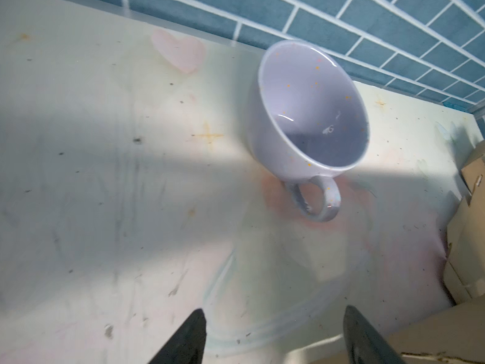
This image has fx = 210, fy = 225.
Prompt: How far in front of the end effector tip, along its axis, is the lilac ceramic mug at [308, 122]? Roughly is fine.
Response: 19 centimeters

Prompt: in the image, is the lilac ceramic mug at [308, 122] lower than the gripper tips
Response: no

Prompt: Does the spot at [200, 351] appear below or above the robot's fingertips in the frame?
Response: below

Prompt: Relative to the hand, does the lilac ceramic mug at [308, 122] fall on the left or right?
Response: right

